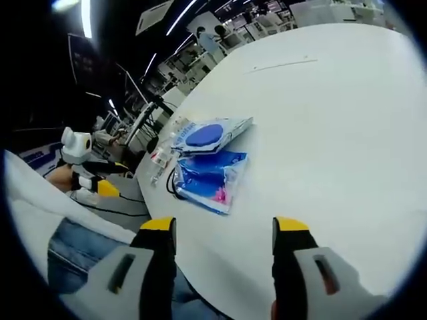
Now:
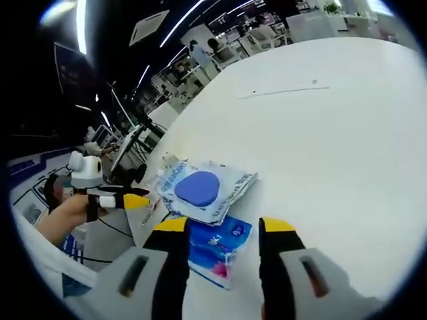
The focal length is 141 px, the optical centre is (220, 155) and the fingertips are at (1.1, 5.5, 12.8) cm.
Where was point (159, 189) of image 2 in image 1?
[172, 144]
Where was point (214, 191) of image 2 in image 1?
[218, 134]
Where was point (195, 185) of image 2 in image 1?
[203, 134]
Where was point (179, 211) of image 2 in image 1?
[189, 150]
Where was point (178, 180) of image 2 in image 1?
[188, 134]
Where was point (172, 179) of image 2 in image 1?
[184, 134]
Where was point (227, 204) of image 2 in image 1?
[227, 137]
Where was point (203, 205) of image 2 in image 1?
[208, 143]
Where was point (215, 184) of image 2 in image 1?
[220, 130]
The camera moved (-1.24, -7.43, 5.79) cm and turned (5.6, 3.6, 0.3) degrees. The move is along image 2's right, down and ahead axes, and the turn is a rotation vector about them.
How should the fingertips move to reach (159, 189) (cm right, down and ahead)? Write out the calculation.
Match in image 1: (172, 144)
Lens distortion: too large to triangulate
Estimated depth ≈ 30.3 cm
Right of the camera ≈ -14.6 cm
Down from the camera ≈ 7.9 cm
Offset = (right, down, depth) − fingertips = (-14.6, 7.9, 30.3) − (1.1, 5.5, 12.8) = (-15.7, 2.4, 17.5) cm
Between the fingers? no
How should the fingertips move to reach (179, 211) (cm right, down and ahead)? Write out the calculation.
Match in image 1: (189, 150)
Lens distortion: too large to triangulate
Estimated depth ≈ 20.9 cm
Right of the camera ≈ -6.7 cm
Down from the camera ≈ 9.1 cm
Offset = (right, down, depth) − fingertips = (-6.7, 9.1, 20.9) − (1.1, 5.5, 12.8) = (-7.8, 3.6, 8.1) cm
Between the fingers? no
